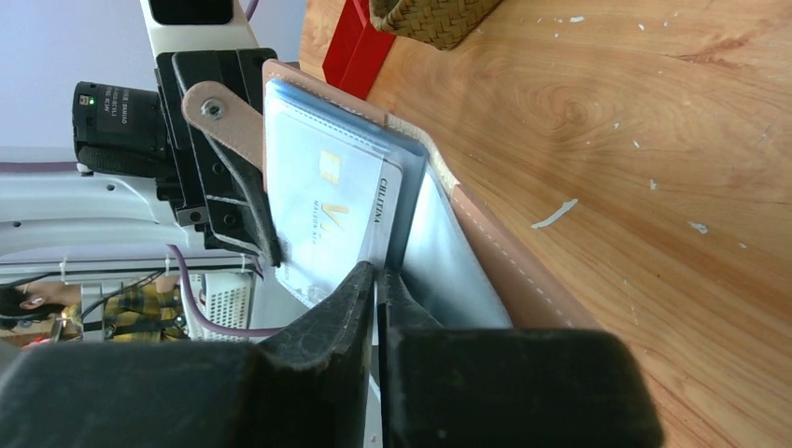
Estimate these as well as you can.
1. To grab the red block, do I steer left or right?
Left.
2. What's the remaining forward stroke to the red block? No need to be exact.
0.29 meters.
